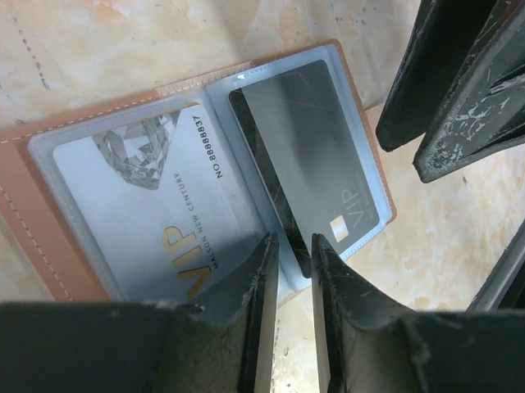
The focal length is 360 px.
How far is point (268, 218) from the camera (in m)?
0.148
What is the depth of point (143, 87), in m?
0.127
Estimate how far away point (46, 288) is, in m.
0.108
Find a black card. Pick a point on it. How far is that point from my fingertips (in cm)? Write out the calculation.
Where the fingertips would meet: pixel (293, 242), depth: about 14.9 cm
Black card: pixel (289, 112), depth: about 15.2 cm
Forward = object depth - fingertip depth = 15.2 - 14.9 = 0.3 cm
Right of the fingertips: about -0.2 cm
Down from the fingertips: about -5.5 cm
Straight-line distance = sqrt(forward^2 + right^2 + down^2) = sqrt(0.3^2 + (-0.2)^2 + (-5.5)^2) = 5.5 cm
